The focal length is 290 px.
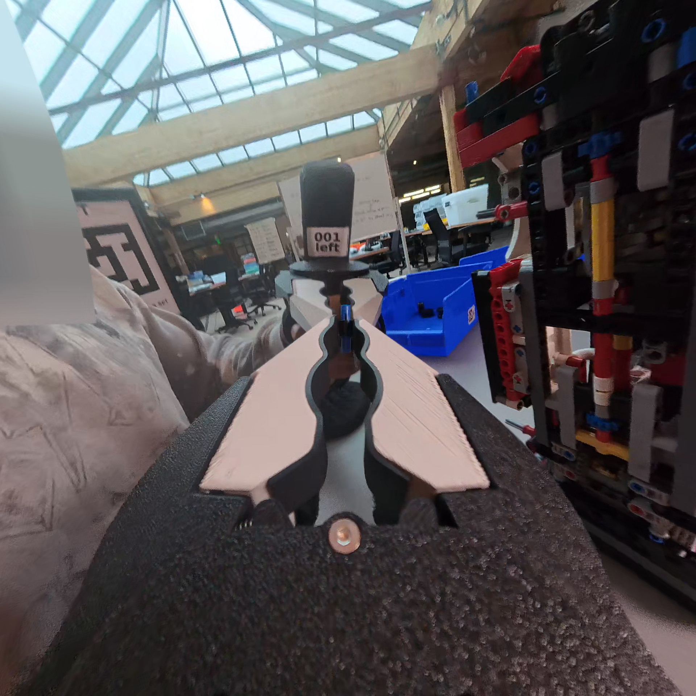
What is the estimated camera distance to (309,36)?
4243 mm

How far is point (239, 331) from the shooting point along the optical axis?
475.3 cm

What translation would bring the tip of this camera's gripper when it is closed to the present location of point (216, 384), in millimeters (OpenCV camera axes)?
(-192, 67, 276)

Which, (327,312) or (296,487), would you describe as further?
(327,312)

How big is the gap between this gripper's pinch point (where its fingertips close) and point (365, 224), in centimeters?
253.8

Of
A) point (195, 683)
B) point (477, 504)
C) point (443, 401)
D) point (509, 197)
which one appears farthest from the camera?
point (509, 197)

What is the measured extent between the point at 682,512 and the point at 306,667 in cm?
19.6

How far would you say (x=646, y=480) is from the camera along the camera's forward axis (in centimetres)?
14.2

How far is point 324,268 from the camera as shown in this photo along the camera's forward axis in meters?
0.255

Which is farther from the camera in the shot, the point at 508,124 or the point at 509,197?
the point at 509,197

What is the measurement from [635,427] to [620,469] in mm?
40

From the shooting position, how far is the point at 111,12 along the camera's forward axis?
400.0cm

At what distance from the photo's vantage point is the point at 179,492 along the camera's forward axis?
0.204ft

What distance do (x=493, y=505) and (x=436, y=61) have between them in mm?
6676

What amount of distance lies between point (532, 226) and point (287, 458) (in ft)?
0.494

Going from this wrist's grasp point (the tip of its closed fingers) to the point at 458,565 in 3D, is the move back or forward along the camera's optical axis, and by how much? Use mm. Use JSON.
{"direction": "back", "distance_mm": 105}

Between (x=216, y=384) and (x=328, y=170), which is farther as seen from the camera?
(x=216, y=384)

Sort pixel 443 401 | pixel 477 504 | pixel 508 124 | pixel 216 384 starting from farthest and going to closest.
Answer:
pixel 216 384 > pixel 508 124 > pixel 443 401 > pixel 477 504

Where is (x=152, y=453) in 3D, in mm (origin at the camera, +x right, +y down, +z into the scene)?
(-162, 87, 242)

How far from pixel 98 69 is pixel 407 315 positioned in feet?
22.082

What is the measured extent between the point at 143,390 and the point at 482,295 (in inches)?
11.41

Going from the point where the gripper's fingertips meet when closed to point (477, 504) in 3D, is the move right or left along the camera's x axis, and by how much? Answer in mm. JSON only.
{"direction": "right", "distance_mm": 27}

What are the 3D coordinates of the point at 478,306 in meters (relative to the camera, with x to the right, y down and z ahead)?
(0.082, -0.026, 0.183)

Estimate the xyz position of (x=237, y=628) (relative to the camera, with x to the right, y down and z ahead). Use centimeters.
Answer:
(-1.6, 4.0, 4.1)

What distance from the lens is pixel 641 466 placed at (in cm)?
14.2

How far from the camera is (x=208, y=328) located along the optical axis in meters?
4.868

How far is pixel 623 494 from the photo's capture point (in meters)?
0.164
